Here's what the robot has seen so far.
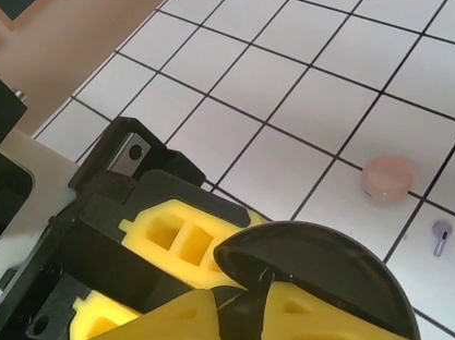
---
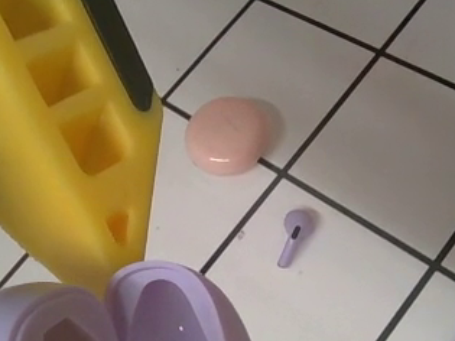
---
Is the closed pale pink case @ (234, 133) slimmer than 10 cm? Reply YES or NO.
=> YES.
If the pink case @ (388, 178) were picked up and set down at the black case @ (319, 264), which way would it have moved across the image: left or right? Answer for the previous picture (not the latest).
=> Left.
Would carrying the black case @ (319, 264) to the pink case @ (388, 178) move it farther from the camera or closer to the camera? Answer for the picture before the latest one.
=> Farther.
